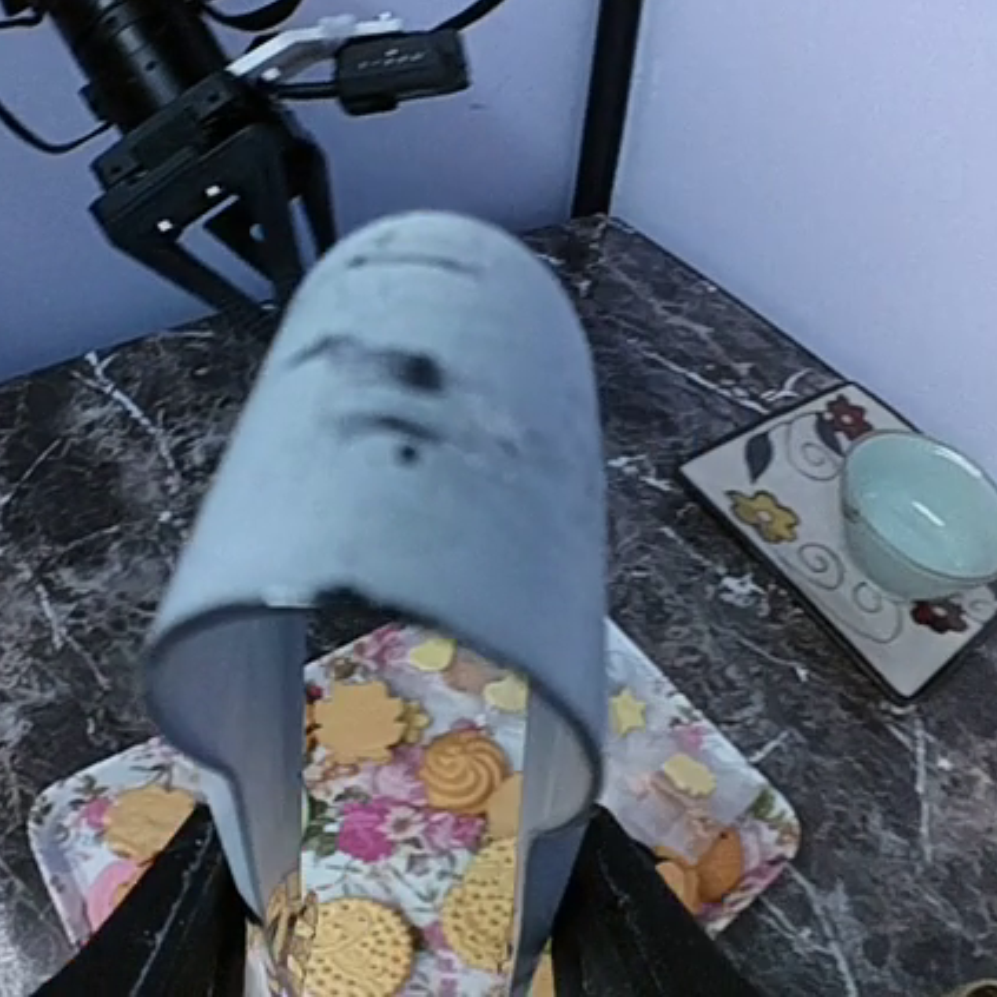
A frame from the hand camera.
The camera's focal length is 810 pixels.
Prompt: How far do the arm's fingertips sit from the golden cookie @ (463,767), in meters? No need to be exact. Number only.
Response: 0.26

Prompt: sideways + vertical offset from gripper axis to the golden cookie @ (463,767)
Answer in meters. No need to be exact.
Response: right: 0.03 and down: 0.19

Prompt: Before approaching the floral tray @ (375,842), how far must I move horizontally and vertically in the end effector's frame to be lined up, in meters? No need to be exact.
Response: left: 0.01 and down: 0.21

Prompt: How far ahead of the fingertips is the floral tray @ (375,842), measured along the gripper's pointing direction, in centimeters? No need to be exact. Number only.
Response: 15

